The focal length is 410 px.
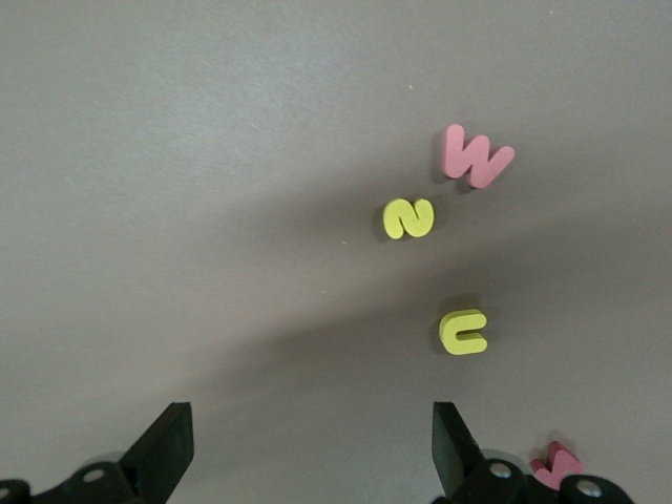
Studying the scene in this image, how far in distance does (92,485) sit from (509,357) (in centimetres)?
20.8

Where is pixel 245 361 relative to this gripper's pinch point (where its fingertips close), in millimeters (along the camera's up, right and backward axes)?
(3, -42, -63)

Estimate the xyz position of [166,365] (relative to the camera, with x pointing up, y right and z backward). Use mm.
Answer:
(-61, -96, -226)

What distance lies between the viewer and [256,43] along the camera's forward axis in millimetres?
189

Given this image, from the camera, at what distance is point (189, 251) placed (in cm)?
21.1

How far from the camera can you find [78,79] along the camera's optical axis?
7.45 inches

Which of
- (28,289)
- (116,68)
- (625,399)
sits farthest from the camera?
(625,399)

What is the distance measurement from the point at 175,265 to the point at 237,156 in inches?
2.57

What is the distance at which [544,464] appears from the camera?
0.824 feet

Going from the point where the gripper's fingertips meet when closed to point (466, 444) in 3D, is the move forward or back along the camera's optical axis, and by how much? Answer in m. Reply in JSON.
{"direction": "back", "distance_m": 0.047}

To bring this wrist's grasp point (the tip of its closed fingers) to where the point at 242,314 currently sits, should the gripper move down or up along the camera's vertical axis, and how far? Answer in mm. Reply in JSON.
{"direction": "up", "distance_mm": 31}

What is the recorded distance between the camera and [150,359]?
0.738ft

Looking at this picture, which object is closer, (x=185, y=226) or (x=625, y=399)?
(x=185, y=226)

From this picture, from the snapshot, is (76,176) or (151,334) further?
(151,334)

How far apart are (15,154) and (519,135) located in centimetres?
24.9

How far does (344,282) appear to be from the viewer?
0.219 metres

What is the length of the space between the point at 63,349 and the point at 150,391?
52 mm

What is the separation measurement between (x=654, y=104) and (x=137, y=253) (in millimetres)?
274

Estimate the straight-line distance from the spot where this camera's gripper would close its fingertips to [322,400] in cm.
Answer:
7.4

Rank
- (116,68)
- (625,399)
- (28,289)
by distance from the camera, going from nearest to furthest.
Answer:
1. (116,68)
2. (28,289)
3. (625,399)

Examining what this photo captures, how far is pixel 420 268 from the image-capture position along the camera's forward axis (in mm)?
219

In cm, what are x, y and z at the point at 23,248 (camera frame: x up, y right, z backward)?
(0.4, -16.2, -20.7)

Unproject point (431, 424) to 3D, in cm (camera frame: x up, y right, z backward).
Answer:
(-10.0, 5.5, -24.2)

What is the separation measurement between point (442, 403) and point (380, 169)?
0.115 meters

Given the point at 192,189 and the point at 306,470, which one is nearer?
the point at 192,189

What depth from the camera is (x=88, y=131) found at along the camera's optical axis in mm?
195

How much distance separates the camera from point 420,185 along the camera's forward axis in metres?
0.208
